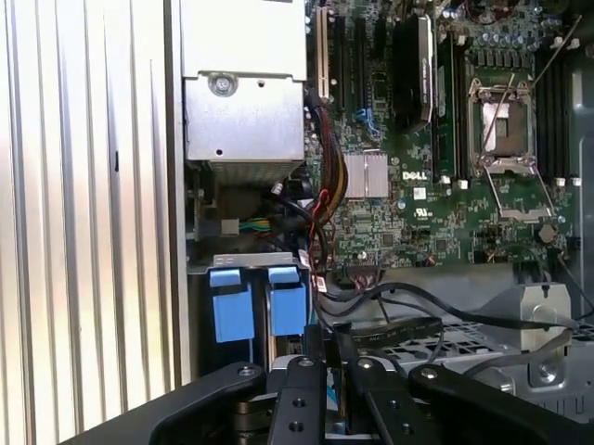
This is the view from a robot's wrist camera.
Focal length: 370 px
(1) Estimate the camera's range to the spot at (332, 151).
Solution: It's roughly 27.9 centimeters from the lens.
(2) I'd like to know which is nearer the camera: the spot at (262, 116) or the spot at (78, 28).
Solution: The spot at (262, 116) is nearer the lens.
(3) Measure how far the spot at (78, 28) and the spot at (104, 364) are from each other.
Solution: They're about 30.8 centimeters apart.
